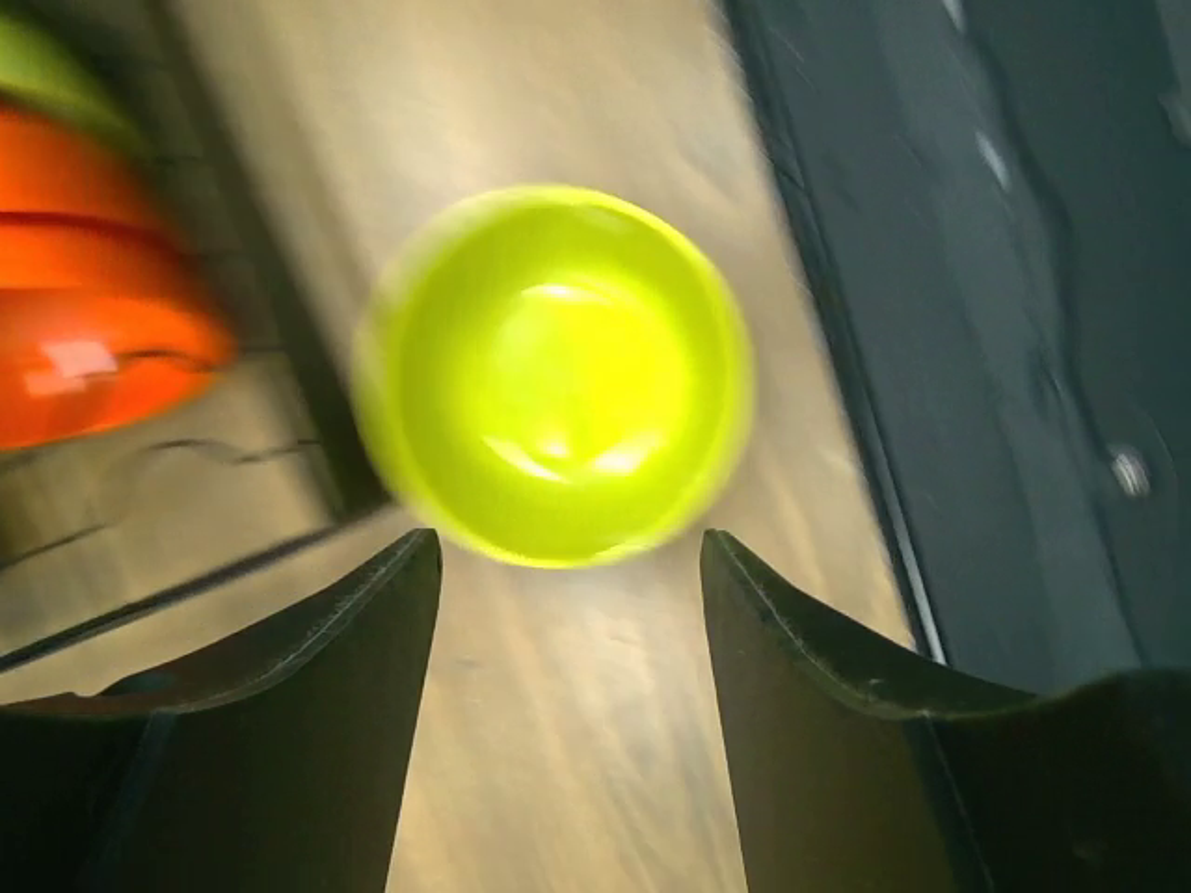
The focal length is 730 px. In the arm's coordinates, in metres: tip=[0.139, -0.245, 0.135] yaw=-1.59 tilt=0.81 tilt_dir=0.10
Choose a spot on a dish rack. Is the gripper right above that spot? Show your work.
Dish rack: pixel (125, 521)
Where the gripper would land: (617, 489)
Offset right in the image: about -0.197 m
Offset up in the image: about -0.017 m
Image right, in the arm's axes = (cos(yaw), sin(yaw)) = (cos(-1.59), sin(-1.59)) = (-0.019, -1.000)
Image up, in the arm's axes = (-sin(yaw), cos(yaw)) = (1.000, -0.019)
Move = offset right * image right + offset up * image up = -0.197 * (-0.019, -1.000) + (-0.017) * (1.000, -0.019) = (-0.013, 0.197) m
New position = tip + move = (0.139, -0.245) + (-0.013, 0.197) = (0.126, -0.048) m
Length of the move = sqrt((-0.013)^2 + 0.197^2) = 0.197 m
Lined up (within 0.02 m)? 0.197 >= 0.02, so no
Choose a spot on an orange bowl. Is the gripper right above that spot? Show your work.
Orange bowl: pixel (114, 333)
Where the gripper would land: (617, 489)
Offset right in the image: about -0.166 m
Offset up in the image: about 0.054 m
Image right, in the arm's axes = (cos(yaw), sin(yaw)) = (cos(-1.59), sin(-1.59)) = (-0.019, -1.000)
Image up, in the arm's axes = (-sin(yaw), cos(yaw)) = (1.000, -0.019)
Move = offset right * image right + offset up * image up = -0.166 * (-0.019, -1.000) + 0.054 * (1.000, -0.019) = (0.057, 0.165) m
New position = tip + move = (0.139, -0.245) + (0.057, 0.165) = (0.196, -0.080) m
Length of the move = sqrt(0.057^2 + 0.165^2) = 0.175 m
Lined up (within 0.02 m)? 0.175 >= 0.02, so no
